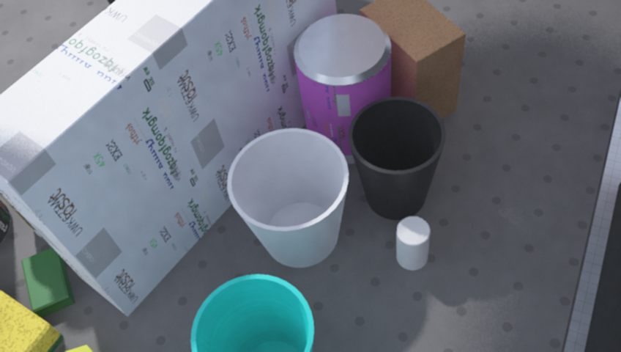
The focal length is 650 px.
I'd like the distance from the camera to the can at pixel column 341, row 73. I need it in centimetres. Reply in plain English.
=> The depth of the can at pixel column 341, row 73 is 47.7 centimetres.
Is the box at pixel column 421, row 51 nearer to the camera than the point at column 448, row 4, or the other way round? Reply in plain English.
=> Between the point at column 448, row 4 and the box at pixel column 421, row 51, the lens is nearest to the box at pixel column 421, row 51.
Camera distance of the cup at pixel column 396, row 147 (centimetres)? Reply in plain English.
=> The depth at the cup at pixel column 396, row 147 is 53.2 centimetres.
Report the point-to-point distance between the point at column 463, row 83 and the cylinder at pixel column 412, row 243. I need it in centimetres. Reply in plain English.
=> The segment joining the point at column 463, row 83 and the cylinder at pixel column 412, row 243 has a length of 19.9 centimetres.
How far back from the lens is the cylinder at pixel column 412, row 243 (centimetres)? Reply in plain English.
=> From the lens, the cylinder at pixel column 412, row 243 is about 47.1 centimetres away.
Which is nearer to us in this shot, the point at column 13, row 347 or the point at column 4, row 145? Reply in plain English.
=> Comparing how far the point at column 13, row 347 and the point at column 4, row 145 are from the camera, the nearer is the point at column 4, row 145.
